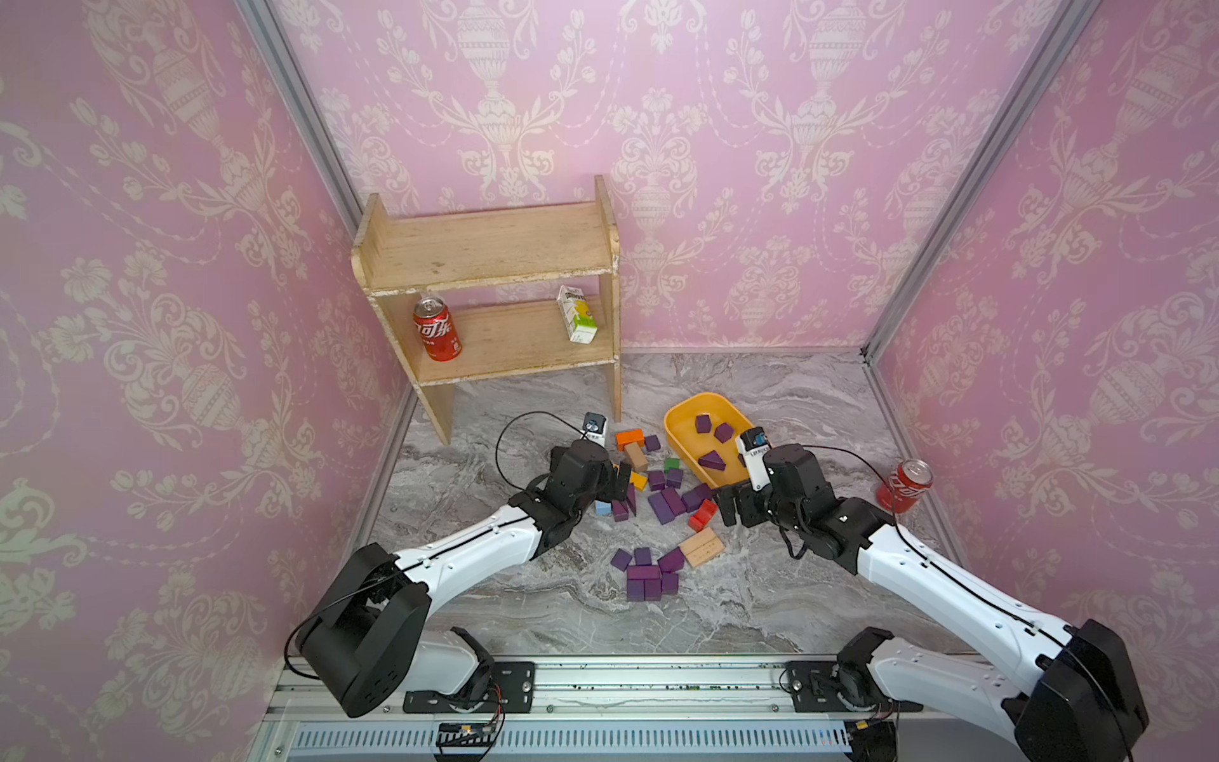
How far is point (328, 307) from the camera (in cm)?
89.7
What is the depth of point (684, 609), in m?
0.830
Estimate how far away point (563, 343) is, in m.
0.944
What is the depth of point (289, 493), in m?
0.791
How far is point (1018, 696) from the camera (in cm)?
47.4
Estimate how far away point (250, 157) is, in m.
0.706
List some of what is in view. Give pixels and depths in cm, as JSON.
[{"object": "green white juice carton", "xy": [576, 313], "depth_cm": 92.5}, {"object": "tan wood brick upright", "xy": [638, 459], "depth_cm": 100.0}, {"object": "wooden two-tier shelf", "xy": [499, 340], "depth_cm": 95.9}, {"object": "red cola can on shelf", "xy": [433, 322], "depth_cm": 83.9}]
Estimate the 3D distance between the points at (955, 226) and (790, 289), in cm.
33.0
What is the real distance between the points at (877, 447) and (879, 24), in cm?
77.8
